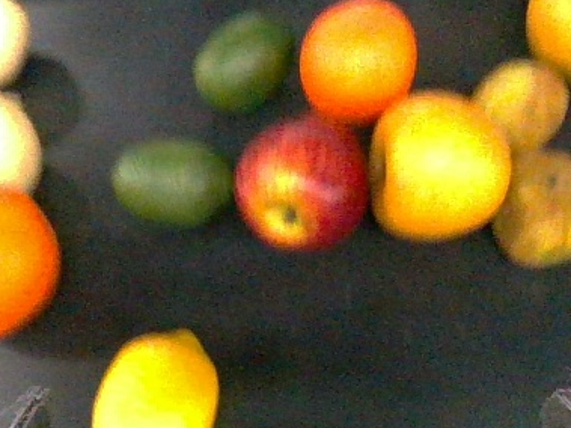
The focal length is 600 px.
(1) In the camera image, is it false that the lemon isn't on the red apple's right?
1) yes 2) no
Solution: 2
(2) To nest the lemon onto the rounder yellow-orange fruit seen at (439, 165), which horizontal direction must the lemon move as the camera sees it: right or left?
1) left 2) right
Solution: 2
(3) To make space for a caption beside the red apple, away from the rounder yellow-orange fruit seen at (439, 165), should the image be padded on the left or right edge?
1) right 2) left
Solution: 2
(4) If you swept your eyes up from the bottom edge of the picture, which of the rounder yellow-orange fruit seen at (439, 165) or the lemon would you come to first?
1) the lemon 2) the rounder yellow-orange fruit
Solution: 1
